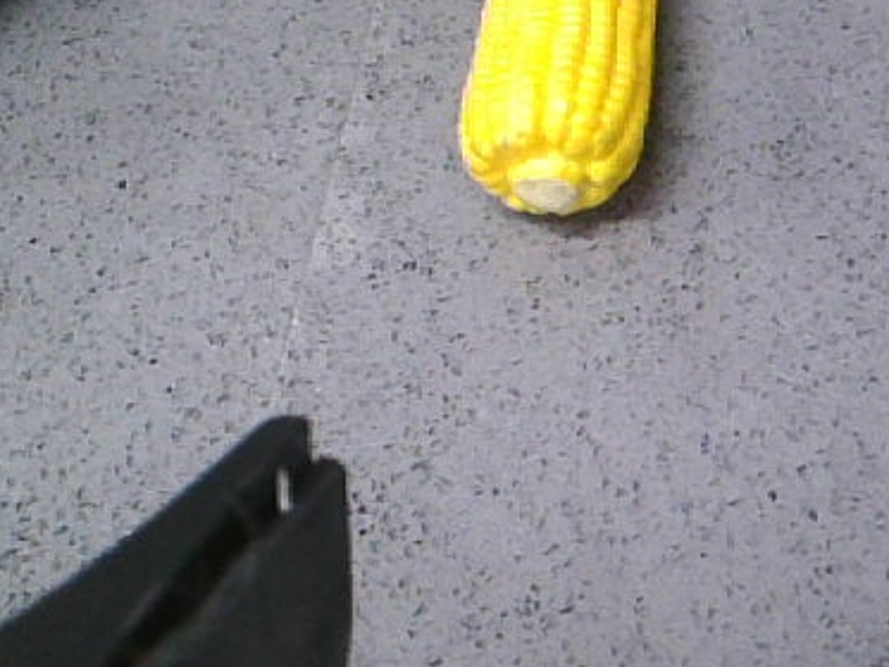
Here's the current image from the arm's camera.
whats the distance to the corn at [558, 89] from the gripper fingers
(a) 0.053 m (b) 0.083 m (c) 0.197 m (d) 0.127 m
c
